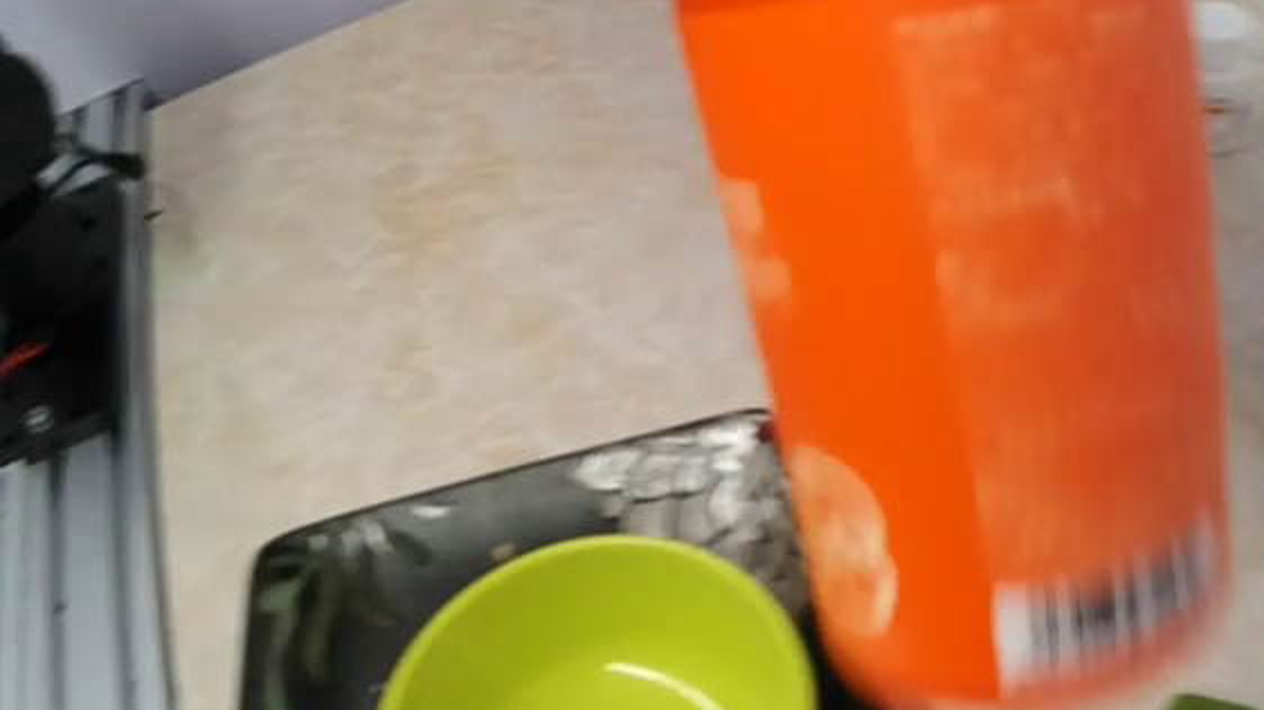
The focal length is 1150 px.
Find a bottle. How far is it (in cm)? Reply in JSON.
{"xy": [936, 14], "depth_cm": 8.9}
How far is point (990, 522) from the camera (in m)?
0.110
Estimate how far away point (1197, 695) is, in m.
0.286
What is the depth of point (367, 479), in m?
0.424
